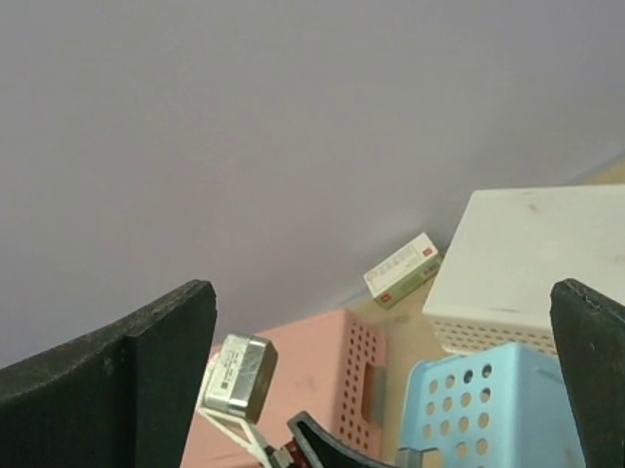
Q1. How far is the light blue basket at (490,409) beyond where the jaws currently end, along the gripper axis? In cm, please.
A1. Ignoring sideways offset, the light blue basket at (490,409) is ahead of the fingertips along the approach axis by 4.0 cm.

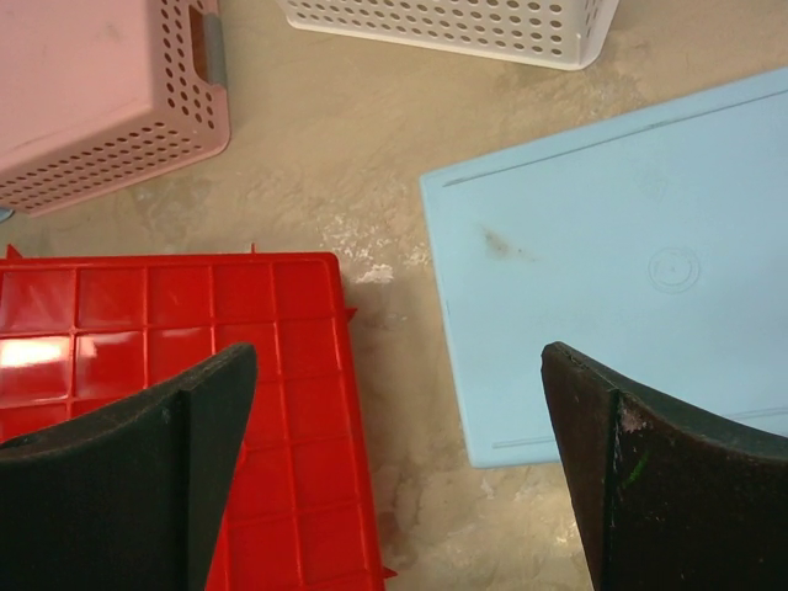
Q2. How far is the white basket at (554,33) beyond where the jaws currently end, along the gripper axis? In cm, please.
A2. Ignoring sideways offset, the white basket at (554,33) is ahead of the fingertips along the approach axis by 28.3 cm.

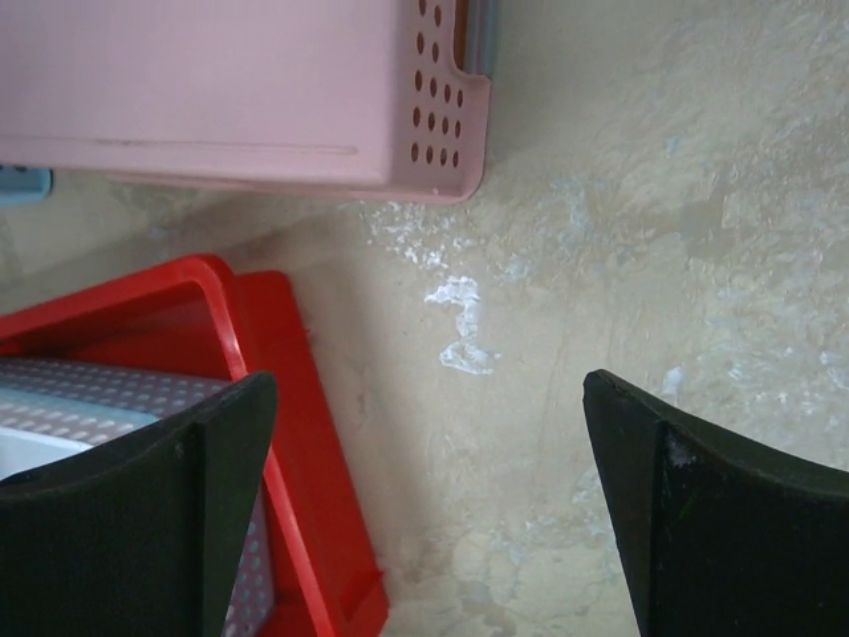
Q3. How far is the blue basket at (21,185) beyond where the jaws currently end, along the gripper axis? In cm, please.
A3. Ignoring sideways offset, the blue basket at (21,185) is ahead of the fingertips along the approach axis by 24.6 cm.

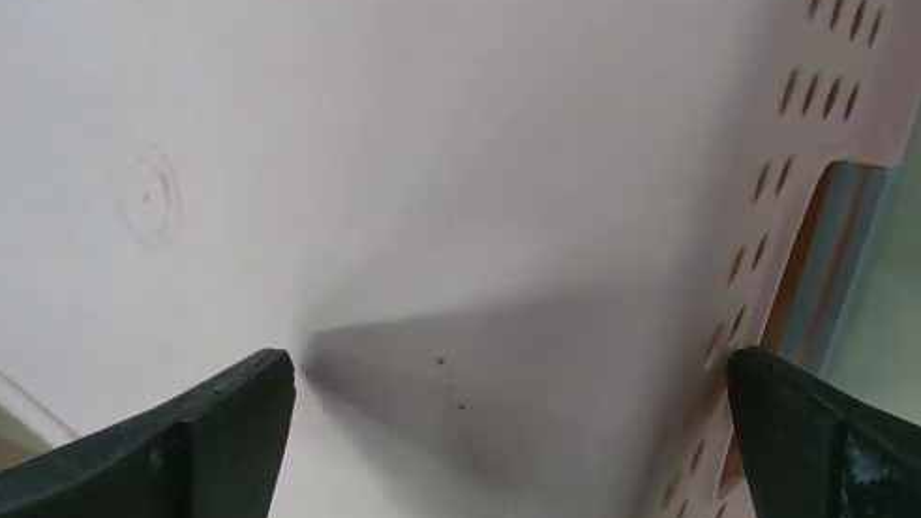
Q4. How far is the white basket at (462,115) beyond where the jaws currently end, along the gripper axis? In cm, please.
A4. Ignoring sideways offset, the white basket at (462,115) is ahead of the fingertips along the approach axis by 1.5 cm.

